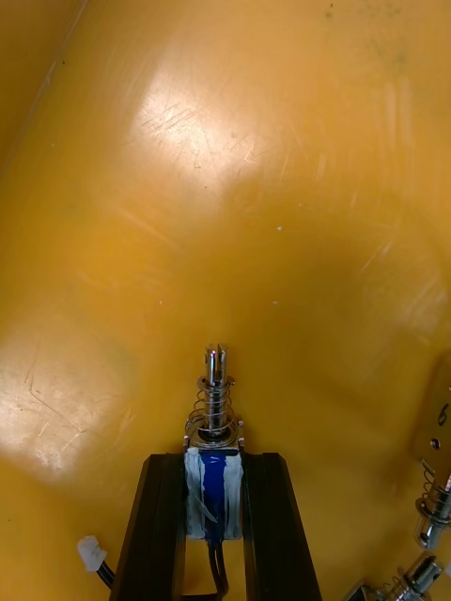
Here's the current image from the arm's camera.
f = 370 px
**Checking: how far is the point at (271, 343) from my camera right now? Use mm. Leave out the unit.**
96

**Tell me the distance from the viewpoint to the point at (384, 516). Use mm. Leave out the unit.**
104

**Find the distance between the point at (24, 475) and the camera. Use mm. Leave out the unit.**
109

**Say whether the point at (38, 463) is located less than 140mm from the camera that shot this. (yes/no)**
yes

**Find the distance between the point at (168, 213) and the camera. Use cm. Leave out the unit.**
9.1

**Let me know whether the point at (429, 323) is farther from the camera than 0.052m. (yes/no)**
yes

